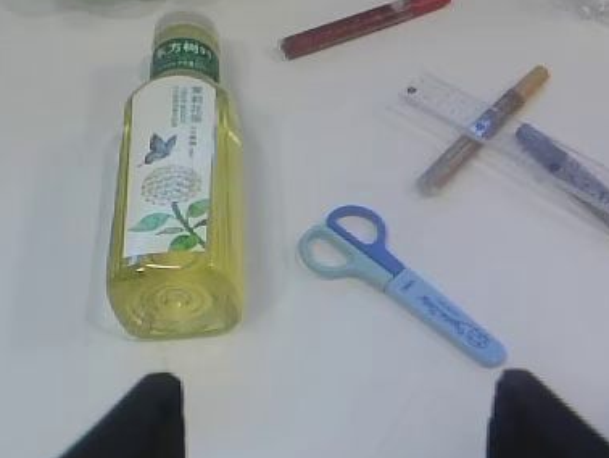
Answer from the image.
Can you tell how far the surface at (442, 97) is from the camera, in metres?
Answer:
0.505 m
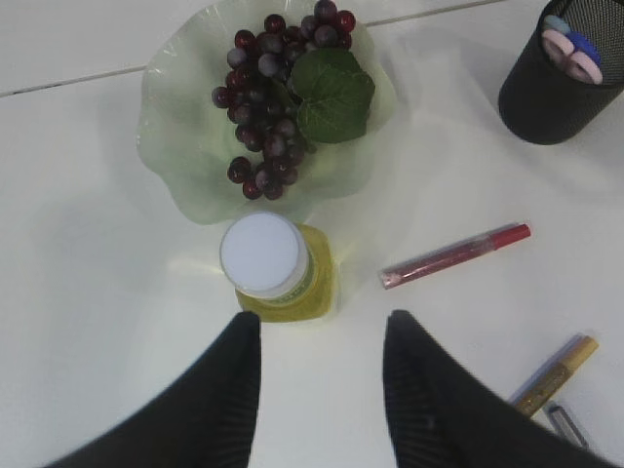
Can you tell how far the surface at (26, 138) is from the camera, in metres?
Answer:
0.477 m
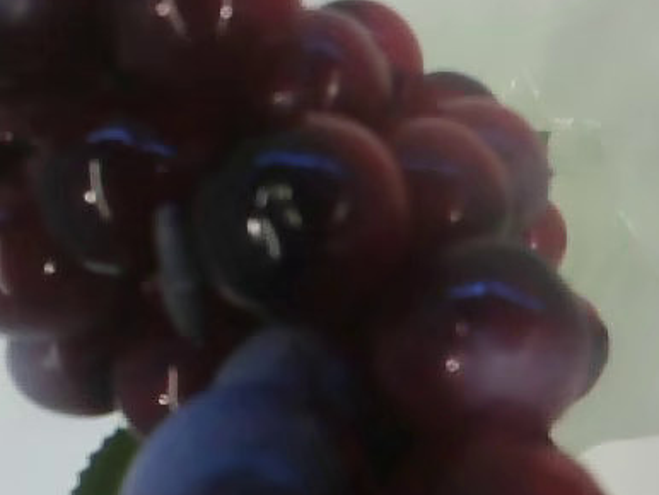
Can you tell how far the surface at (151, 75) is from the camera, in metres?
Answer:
0.089 m
